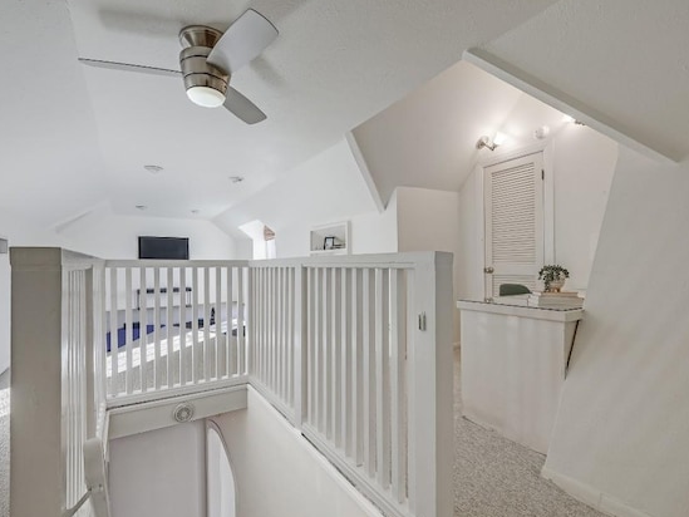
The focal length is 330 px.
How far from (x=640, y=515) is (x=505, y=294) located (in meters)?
1.85

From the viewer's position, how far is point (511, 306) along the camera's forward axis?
2.22 metres

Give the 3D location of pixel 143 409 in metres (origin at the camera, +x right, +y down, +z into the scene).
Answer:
(-1.38, 1.04, 2.16)

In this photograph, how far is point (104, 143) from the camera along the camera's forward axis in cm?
304

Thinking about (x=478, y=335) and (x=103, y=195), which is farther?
(x=103, y=195)

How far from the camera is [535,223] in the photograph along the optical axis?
3610 millimetres

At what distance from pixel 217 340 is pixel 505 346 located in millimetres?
2034

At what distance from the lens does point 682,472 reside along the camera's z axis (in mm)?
1511

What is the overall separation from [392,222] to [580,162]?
73.7 inches

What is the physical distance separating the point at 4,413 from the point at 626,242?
4.35 metres

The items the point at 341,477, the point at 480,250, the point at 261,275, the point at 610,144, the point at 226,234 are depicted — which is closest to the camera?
the point at 341,477

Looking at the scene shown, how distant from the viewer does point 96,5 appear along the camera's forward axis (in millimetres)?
1488

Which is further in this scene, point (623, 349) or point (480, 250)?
point (480, 250)

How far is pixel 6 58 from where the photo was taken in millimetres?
1580

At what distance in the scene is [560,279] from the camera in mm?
2413

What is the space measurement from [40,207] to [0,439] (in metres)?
2.85

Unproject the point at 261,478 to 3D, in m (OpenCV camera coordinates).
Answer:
(-0.58, 1.53, 2.23)

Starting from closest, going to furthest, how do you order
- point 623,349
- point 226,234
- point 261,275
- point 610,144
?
point 623,349, point 261,275, point 610,144, point 226,234

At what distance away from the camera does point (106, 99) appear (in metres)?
2.33

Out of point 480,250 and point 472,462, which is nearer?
point 472,462

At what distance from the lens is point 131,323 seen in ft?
6.85

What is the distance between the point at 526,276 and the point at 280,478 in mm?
3149

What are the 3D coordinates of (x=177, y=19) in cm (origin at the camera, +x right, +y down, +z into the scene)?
(-85, -121, 159)
